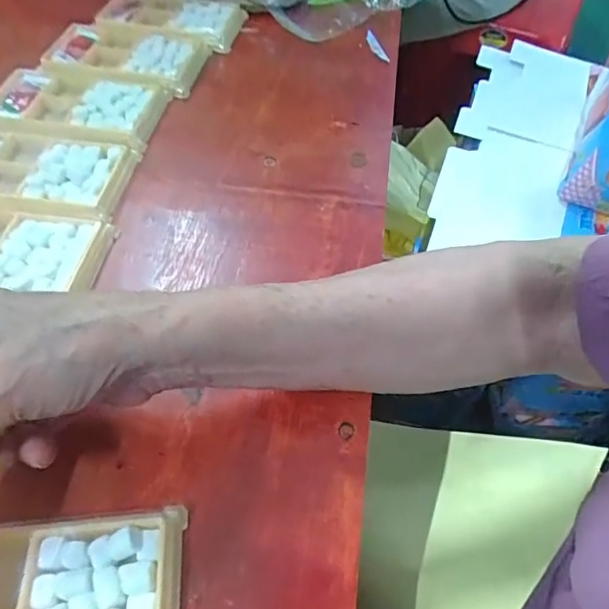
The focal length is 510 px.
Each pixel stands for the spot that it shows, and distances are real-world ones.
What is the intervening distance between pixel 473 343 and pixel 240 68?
35.9 cm

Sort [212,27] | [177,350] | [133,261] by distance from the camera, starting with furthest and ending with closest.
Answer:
[212,27], [133,261], [177,350]

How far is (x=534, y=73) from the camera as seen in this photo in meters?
0.54

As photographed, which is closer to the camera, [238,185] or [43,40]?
[238,185]

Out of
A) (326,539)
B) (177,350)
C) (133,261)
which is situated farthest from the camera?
(133,261)

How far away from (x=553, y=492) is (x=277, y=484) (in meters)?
0.22

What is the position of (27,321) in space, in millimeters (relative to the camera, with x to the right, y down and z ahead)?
(-109, 7, 204)

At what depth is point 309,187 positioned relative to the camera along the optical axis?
1.273ft

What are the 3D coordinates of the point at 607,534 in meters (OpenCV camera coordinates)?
(0.154, 0.117, 0.254)

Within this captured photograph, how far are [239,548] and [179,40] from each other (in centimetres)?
44.3

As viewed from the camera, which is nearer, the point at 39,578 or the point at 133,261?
the point at 39,578

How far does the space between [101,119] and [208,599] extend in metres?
0.36

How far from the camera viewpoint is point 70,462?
10.10 inches

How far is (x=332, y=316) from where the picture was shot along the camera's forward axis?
23.6 centimetres

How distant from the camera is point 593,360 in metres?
0.26

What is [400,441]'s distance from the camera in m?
0.43

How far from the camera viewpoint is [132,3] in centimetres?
51.9

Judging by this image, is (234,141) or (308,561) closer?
(308,561)

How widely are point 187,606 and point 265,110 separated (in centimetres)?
36.8

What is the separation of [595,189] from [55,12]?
21.26 inches

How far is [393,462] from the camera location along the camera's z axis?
0.41m

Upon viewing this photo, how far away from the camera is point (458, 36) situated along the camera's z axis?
3.188 ft

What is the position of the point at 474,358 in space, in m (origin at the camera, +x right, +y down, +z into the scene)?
(0.086, 0.028, 0.257)
